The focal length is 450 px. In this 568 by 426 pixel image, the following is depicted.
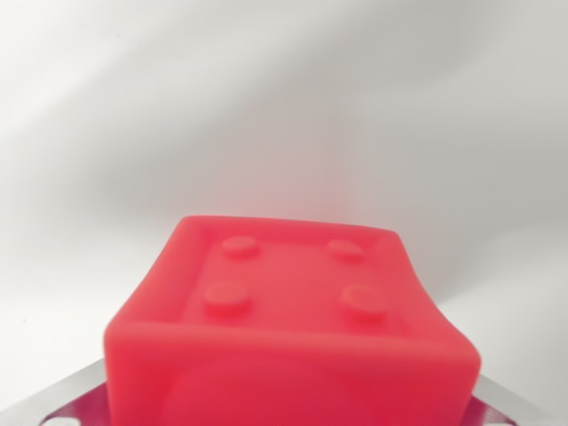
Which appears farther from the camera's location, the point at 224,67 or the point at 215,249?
the point at 224,67

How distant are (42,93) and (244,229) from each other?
74 millimetres

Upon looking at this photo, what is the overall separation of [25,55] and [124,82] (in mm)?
27

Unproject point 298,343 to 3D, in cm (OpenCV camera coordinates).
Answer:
(0.1, 1.9, 6.6)

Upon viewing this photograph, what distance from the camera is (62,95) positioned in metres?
0.126

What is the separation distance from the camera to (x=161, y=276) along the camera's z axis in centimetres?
7.9

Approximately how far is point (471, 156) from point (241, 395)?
0.097 m

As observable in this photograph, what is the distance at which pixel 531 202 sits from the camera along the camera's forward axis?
0.444ft

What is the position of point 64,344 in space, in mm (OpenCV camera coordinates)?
(-75, 43, 150)

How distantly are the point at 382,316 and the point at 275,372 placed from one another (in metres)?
0.019

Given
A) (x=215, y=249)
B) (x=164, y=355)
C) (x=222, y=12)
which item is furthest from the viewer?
(x=222, y=12)

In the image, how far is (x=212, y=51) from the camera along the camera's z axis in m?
0.123

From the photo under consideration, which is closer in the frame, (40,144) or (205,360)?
(205,360)

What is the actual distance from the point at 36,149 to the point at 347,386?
0.368ft

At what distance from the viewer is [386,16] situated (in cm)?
12.0

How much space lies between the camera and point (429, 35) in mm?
121

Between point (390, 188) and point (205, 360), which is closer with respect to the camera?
point (205, 360)

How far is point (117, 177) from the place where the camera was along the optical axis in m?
0.133

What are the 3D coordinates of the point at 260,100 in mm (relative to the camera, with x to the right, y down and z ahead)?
(-9, -32, 126)

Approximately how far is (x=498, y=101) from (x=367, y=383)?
0.308 ft

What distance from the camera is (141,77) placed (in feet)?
0.409

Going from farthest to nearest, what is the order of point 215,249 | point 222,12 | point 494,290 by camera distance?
point 494,290 > point 222,12 > point 215,249

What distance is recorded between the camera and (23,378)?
0.155m
